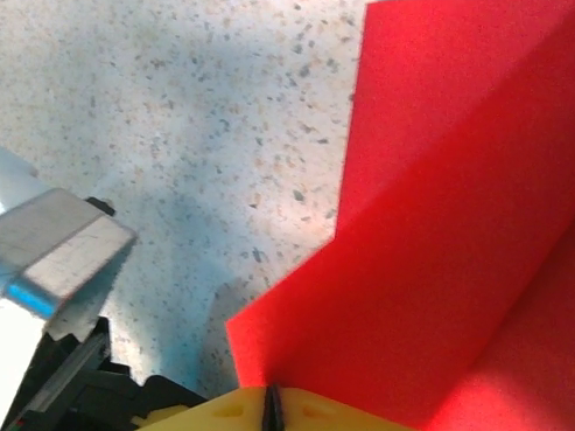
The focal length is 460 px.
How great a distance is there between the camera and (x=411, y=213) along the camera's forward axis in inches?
3.95

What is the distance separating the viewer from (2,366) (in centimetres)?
8.0

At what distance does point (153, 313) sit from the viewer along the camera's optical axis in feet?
0.650

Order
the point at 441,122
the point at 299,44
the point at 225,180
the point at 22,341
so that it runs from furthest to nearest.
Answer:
the point at 225,180 → the point at 299,44 → the point at 441,122 → the point at 22,341

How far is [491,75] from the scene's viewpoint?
9.5 cm

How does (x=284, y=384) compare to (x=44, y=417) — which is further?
(x=44, y=417)

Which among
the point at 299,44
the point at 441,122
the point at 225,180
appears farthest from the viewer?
the point at 225,180

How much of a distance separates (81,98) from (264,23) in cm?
14.0

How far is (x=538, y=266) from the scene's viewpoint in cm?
8.9

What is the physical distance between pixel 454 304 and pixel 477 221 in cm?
1.8

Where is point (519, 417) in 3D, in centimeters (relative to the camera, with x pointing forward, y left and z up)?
(9.2, -4.7, -4.1)

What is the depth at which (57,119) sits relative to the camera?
261mm

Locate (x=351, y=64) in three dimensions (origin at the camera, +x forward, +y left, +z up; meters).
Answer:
(0.121, -0.016, 0.039)

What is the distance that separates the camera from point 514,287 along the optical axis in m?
0.091

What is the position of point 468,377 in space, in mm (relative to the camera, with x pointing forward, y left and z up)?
(100, -40, -36)

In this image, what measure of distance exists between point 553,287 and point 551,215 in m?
0.014

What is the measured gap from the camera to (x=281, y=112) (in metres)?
0.139

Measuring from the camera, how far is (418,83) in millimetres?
107

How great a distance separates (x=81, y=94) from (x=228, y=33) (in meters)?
0.122

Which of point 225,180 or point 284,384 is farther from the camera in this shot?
point 225,180

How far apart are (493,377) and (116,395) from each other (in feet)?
0.343

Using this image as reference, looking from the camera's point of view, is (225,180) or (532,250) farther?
(225,180)

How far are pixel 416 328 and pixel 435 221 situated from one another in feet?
0.077
